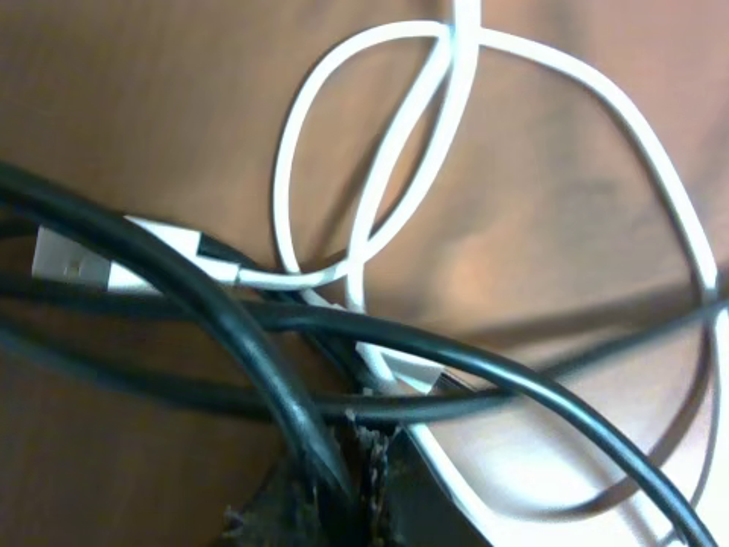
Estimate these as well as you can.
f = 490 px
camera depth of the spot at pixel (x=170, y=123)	109 mm
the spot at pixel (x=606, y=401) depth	109 mm
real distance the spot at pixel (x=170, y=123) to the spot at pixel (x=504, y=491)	107 mm
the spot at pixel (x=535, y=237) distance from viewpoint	114 mm
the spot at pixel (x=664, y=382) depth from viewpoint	111 mm
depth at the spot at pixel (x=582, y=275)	113 mm
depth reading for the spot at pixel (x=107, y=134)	107 mm
